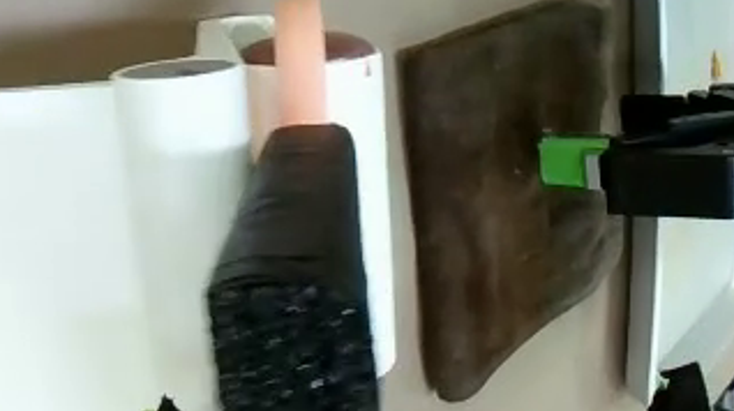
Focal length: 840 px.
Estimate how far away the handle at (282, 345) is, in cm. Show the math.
Real size ≈ 2.0 cm
Opposite edges: (213, 352), (369, 337)
Size in pixels = sqrt((369 - 213)^2 + (352 - 337)^2) = 157 px
Depth = focal length * real size / size in pixels = 840 * 2.0 / 157 = 10.7 cm
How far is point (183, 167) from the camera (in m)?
0.154
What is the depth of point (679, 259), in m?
0.598
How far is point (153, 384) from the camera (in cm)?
17.9
